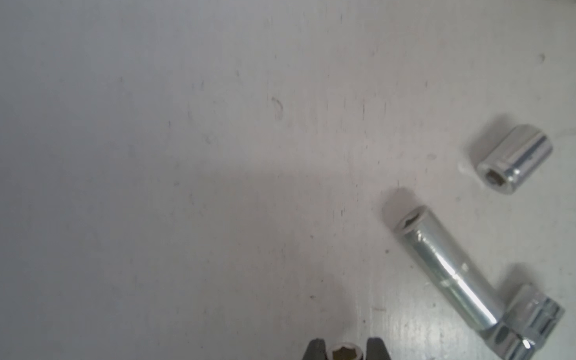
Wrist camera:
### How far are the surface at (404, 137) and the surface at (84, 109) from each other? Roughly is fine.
Best guess: 13 cm.

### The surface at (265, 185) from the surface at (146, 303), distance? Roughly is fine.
Straight line: 7 cm.

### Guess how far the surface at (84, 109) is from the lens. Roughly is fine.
Looks like 12 cm.

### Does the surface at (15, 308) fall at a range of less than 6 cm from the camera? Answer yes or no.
no

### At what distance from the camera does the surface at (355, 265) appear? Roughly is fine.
Approximately 11 cm.

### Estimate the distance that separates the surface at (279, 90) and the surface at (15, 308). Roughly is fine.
I get 13 cm.

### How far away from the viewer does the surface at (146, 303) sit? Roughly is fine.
About 12 cm.

